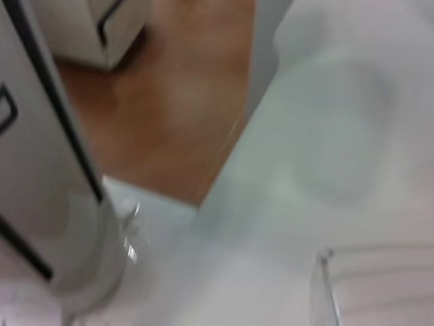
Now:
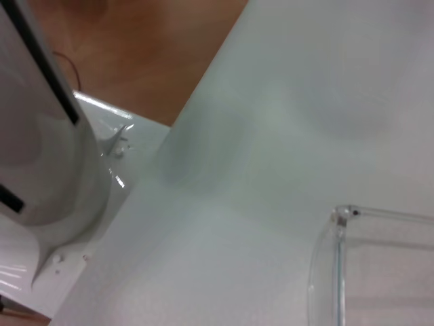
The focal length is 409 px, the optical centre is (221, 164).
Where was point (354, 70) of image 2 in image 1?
[343, 144]
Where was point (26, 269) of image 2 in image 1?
out of view
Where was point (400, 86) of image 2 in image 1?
[379, 156]
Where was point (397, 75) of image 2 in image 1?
[376, 148]
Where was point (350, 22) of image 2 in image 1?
[337, 108]
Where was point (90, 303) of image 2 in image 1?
out of view
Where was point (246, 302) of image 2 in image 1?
out of view
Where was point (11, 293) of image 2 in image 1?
out of view
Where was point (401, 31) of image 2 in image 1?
[378, 114]
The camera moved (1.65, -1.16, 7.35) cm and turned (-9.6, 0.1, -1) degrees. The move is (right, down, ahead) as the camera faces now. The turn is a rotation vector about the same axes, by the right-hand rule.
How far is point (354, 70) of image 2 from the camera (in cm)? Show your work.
In image 1: (343, 144)
Lens distortion: small
Without the rotation = (343, 144) rotated by (9.6, -0.1, 1) degrees = (346, 76)
Disparity in x = 346 - 354 = -8 px, too small to triangulate
Depth by eye ≈ 28.7 cm
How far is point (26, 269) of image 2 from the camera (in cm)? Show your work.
In image 1: out of view, so can't triangulate
Depth by eye ≈ 65.3 cm
